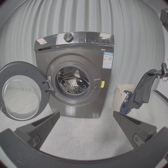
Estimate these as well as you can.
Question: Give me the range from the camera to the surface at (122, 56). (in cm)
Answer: 75.3 cm

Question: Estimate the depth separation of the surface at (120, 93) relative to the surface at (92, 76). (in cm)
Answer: 20.3 cm

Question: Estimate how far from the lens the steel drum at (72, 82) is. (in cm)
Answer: 72.9 cm

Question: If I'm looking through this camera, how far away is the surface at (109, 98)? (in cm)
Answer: 98.5 cm

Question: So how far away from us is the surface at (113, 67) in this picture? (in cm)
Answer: 91.3 cm

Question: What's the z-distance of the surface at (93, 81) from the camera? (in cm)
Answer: 42.0 cm

